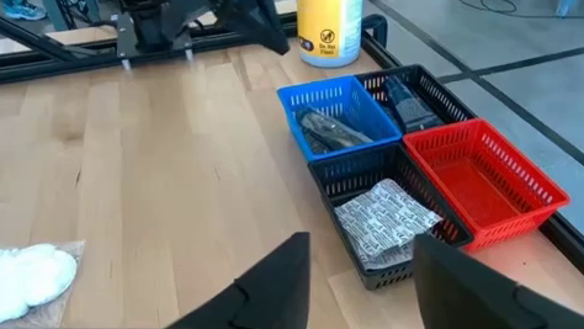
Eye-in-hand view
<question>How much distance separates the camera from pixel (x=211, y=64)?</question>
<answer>About 0.73m.</answer>
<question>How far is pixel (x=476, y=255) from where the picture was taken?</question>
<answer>About 0.39m.</answer>
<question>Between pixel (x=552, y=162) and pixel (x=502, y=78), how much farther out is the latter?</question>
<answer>About 0.55m.</answer>
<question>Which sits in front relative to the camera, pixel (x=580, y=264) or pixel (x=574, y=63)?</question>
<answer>Pixel (x=580, y=264).</answer>
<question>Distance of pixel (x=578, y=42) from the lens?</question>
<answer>About 2.49m.</answer>
